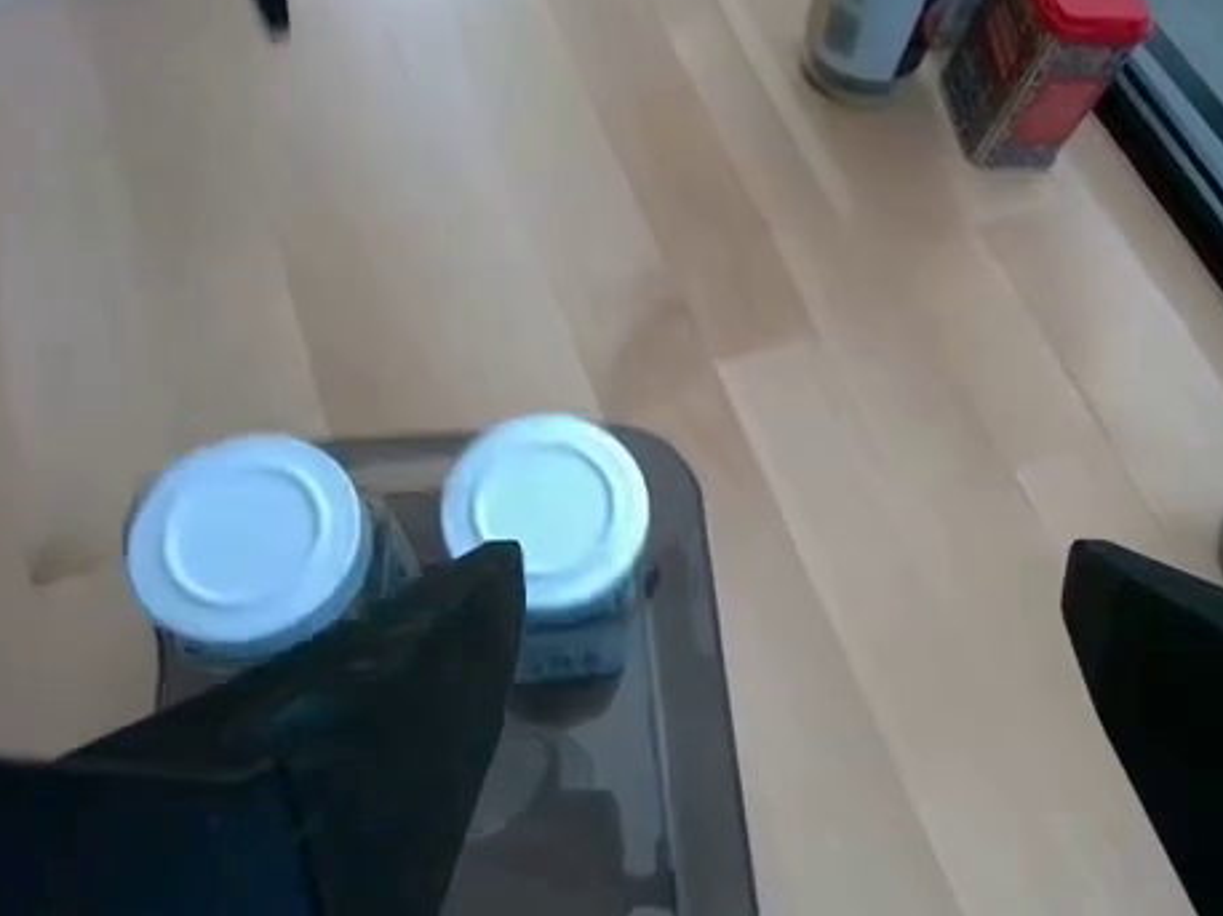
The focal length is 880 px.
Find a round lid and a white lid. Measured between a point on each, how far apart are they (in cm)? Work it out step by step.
Round lid: pixel (247, 546), depth ≈ 17.8 cm
White lid: pixel (543, 492), depth ≈ 19.2 cm
Offset in the image plane ≈ 5.9 cm
Depth offset = 19.2 - 17.8 = 1.4 cm
Straight-line distance = √(offset in the image plane² + depth offset²) = √(5.9² + 1.4²) = 6.1 cm
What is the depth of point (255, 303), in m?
0.324
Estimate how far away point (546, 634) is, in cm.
19.4
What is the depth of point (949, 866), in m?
0.277
